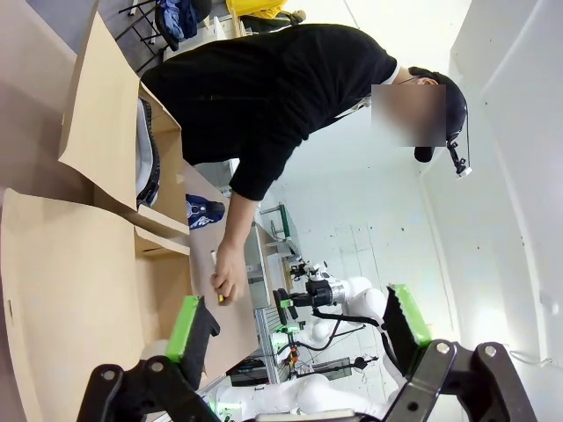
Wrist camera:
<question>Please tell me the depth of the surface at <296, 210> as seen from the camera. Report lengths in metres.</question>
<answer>3.89 m</answer>
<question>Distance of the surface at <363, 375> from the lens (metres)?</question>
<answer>2.97 m</answer>
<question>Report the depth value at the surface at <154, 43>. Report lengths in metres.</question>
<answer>2.35 m</answer>
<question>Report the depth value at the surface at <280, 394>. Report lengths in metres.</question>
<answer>0.94 m</answer>
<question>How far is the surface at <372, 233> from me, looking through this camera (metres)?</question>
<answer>3.68 m</answer>
